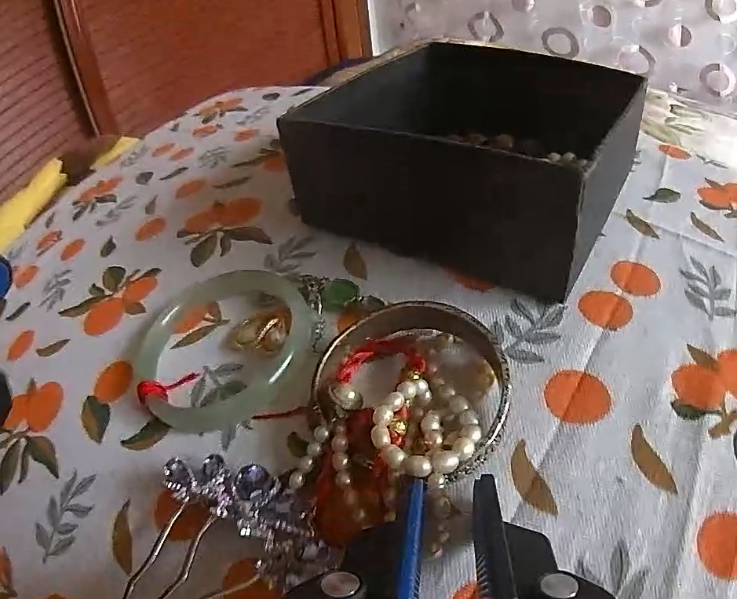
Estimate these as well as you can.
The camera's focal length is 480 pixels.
[request] Distance, the silver hairpin at x=216, y=503 to the spot at x=684, y=357? [m]
[reply] 0.16
[request] Camera-to-silver hairpin at x=216, y=503 range? [m]
[reply] 0.12
[request] Can you tell how far the spot at x=548, y=364 is from the camera? [m]
[reply] 0.15
[request] How far does the camera sit from the spot at x=206, y=500? [m]
[reply] 0.13
[request] The spot at x=403, y=511 — depth? [m]
[reply] 0.10
[request] Camera-wise, the spot at x=645, y=272 or the spot at x=94, y=304, which is closer?
[reply] spot at x=645, y=272
